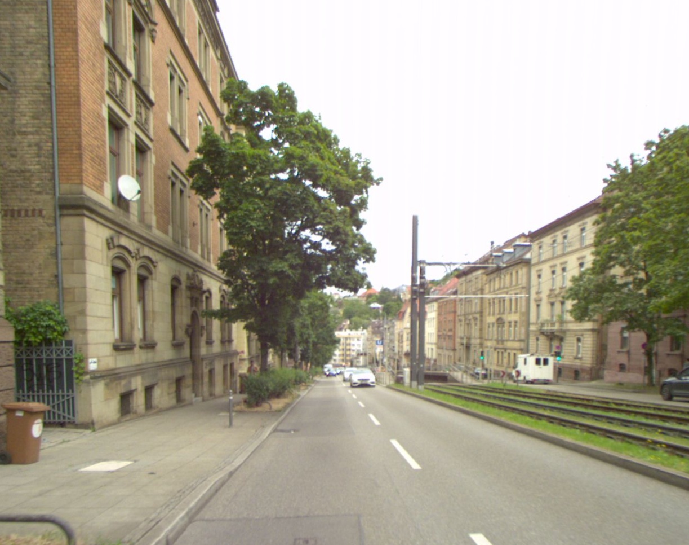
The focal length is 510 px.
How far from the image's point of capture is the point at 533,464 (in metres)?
7.78

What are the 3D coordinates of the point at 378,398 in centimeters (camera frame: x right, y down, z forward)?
(157, 603, 2396)

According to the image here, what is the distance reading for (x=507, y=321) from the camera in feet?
227

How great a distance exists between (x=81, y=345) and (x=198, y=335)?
967cm

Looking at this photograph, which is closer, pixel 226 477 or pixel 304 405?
pixel 226 477

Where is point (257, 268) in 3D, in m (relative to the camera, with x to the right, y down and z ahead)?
(-2.62, -0.04, 15.51)

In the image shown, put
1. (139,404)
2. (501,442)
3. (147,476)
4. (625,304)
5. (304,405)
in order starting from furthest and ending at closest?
(625,304)
(304,405)
(139,404)
(501,442)
(147,476)

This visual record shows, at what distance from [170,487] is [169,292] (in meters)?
11.2

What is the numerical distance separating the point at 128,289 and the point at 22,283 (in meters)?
2.91

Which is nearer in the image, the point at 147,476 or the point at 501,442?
the point at 147,476

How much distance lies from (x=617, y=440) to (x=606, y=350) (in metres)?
40.3

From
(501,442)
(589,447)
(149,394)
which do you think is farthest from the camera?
(149,394)

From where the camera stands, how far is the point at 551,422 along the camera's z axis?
13150 millimetres

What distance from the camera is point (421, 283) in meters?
32.1

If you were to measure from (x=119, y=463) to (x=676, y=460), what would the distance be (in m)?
9.07

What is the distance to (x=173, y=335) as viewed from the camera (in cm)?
1689

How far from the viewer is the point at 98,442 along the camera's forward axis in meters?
10.1

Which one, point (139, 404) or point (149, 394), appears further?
point (149, 394)

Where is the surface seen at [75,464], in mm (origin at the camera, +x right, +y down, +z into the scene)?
(-4457, 3122, 7859)

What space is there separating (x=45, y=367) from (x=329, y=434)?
667 centimetres

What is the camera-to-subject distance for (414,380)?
31717mm

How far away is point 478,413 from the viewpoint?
14679 mm

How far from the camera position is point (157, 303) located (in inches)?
608
